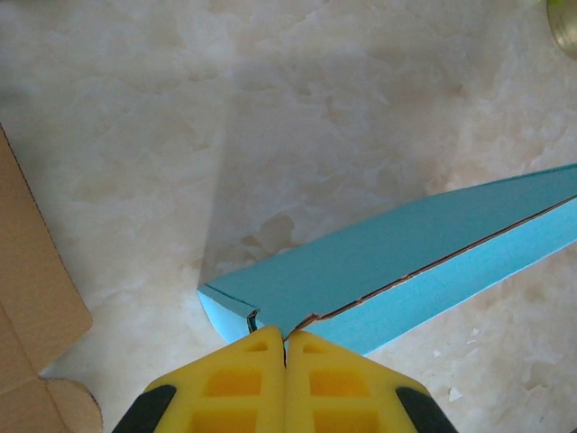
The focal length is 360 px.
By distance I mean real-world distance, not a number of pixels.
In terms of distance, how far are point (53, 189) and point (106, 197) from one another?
0.092ft

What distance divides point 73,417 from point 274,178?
185 mm

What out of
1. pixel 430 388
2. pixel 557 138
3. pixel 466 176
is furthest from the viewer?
pixel 557 138

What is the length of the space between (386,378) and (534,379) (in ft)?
1.23

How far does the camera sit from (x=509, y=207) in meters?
0.16

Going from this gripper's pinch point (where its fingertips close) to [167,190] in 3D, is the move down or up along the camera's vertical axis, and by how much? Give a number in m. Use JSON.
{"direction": "up", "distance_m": 0.052}

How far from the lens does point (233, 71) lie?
9.48 inches

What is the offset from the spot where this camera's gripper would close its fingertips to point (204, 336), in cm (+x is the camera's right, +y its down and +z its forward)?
(-5.1, 4.1, 13.5)

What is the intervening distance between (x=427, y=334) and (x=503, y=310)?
92 mm

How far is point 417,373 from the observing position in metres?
0.29

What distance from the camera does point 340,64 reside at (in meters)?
0.27

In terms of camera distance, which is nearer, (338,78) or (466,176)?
(338,78)

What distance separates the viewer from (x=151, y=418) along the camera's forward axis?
55 mm

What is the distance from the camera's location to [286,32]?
25.5cm

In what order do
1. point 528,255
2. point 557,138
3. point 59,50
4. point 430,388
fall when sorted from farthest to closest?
point 557,138, point 430,388, point 59,50, point 528,255

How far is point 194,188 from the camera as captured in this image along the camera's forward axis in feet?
0.75

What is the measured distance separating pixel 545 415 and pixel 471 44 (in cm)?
36.3

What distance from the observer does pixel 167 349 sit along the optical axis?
8.67 inches

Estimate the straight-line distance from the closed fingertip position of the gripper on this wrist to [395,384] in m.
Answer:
0.04

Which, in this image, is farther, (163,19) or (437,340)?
(437,340)

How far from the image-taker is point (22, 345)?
0.623ft

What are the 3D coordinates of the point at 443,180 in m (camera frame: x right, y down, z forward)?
(0.139, -0.033, 0.306)

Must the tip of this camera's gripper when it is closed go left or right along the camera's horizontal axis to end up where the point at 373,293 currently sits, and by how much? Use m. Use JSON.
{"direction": "right", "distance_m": 0.027}

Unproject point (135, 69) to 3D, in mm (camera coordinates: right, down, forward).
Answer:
(-91, -93, 218)

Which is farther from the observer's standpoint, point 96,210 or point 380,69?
point 380,69

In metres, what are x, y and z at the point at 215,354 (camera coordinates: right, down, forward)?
(-0.015, 0.029, 0.076)

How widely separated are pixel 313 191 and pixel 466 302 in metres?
0.18
